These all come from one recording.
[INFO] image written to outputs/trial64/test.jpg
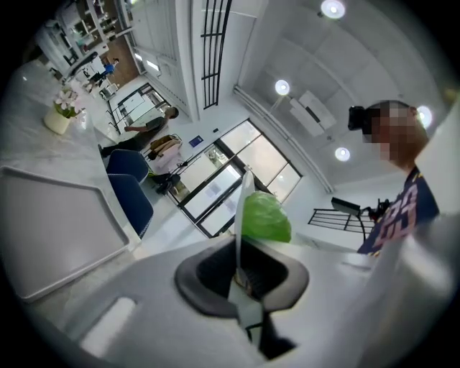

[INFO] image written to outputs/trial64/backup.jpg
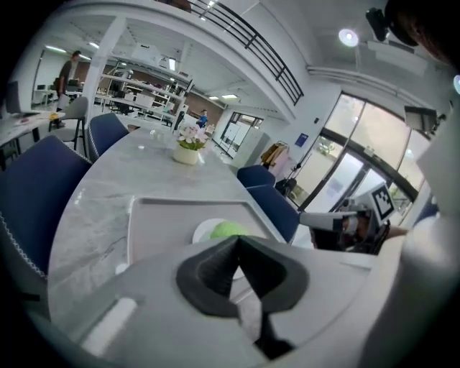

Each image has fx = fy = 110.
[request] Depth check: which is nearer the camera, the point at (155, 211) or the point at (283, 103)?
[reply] the point at (155, 211)
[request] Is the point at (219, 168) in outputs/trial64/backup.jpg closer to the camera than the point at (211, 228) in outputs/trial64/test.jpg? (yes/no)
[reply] yes
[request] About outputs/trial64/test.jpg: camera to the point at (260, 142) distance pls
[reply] 4.64m
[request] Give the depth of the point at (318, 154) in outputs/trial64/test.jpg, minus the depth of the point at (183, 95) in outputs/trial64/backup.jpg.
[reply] 2.57m
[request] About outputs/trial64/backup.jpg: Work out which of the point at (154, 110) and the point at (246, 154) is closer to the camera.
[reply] the point at (154, 110)
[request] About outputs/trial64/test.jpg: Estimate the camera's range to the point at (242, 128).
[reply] 4.59m
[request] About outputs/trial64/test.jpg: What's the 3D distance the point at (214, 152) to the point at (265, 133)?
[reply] 2.53m
